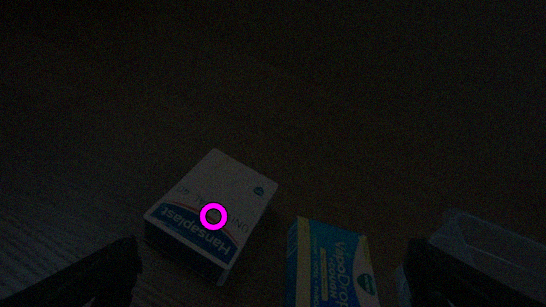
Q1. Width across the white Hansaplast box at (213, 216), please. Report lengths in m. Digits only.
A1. 0.078

